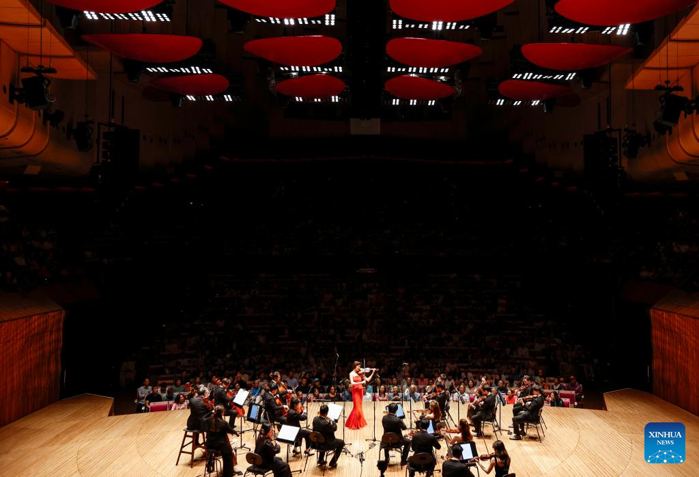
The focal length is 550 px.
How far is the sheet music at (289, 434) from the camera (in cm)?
748.0
